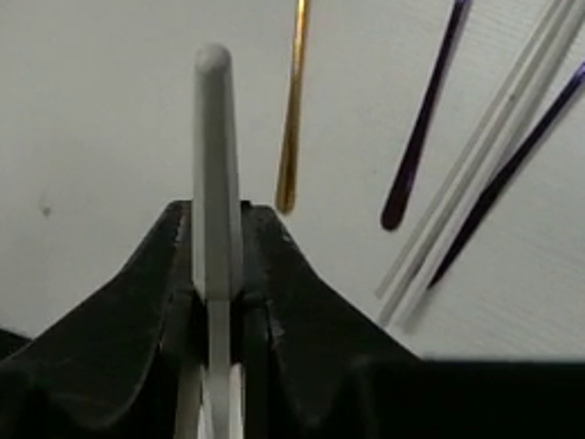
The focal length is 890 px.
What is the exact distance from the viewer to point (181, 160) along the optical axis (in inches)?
22.11

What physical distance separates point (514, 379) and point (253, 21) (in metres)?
0.53

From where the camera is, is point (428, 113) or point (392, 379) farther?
point (428, 113)

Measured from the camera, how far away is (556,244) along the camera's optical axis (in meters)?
0.43

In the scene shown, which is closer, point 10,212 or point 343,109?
point 343,109

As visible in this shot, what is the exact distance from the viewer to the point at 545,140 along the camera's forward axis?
441 mm

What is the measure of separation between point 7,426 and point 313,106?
48.0 cm

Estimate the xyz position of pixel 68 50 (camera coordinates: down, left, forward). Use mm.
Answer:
(-124, 165, 635)

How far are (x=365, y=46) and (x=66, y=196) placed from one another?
0.24m

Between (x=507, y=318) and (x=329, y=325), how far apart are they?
0.36m

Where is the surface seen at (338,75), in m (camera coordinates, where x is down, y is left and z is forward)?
(-0.083, -0.026, 0.508)

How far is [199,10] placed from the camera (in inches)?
22.53

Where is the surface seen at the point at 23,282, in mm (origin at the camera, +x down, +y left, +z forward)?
(44, 189, 621)

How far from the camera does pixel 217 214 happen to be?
0.404ft

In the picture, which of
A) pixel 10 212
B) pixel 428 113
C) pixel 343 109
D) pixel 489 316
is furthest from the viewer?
pixel 10 212

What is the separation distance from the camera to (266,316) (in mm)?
103

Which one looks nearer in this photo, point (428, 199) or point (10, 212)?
point (428, 199)

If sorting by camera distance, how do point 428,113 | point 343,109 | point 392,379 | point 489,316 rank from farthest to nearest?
point 343,109
point 428,113
point 489,316
point 392,379

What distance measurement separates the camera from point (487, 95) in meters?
0.46

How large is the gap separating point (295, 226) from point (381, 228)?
5.3cm

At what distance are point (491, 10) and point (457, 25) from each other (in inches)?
0.76

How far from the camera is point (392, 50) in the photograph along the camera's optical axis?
1.615 feet

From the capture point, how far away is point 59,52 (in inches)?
25.15
